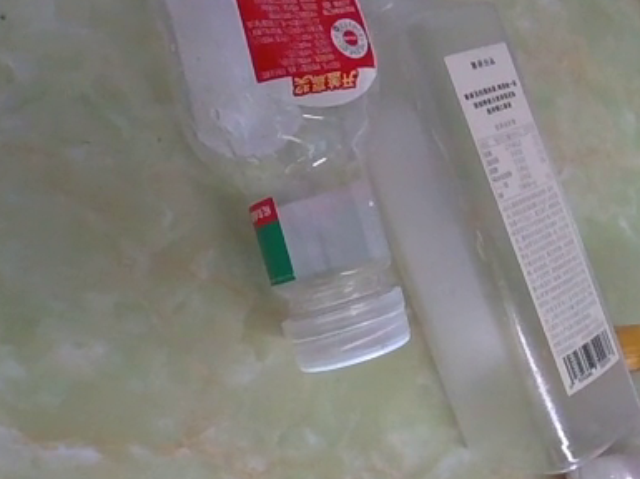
Q1. Should a hand pushing the barcode label at pixel x=594, y=355 toward the gripper rest on its right side, camera's view?
[A] no
[B] yes
A1. B

Q2. Would the orange cap at pixel x=637, y=338 be on the left or right hand side of a person looking over the camera's shoulder?
[A] right
[B] left
A2. A

Q3. Which way should the barcode label at pixel x=594, y=355 slide to reach the nearer side edge of the photo, right or left?
[A] right
[B] left
A3. A

Q4. Viewing this image upside down (turned, not mirrored), which side of the red label at pixel x=305, y=30 is the orange cap at pixel x=637, y=338 on, right or left?
[A] left
[B] right
A4. A

